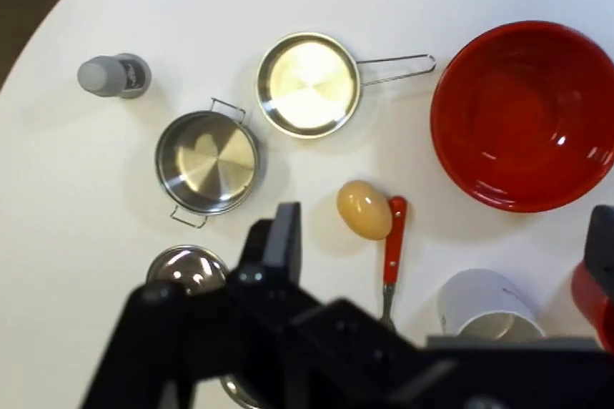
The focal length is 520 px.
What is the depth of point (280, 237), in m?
0.14
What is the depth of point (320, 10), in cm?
50.5
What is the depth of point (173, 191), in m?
0.50
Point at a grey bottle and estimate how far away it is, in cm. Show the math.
Location: (116, 75)
Opposite edges: (77, 75), (151, 75)
Size in pixels = 151 − 77 = 74 px
Actual size ≈ 6.8 cm
Depth = focal length × actual size / size in pixels = 520 × 6.8 / 74 = 47.8 cm
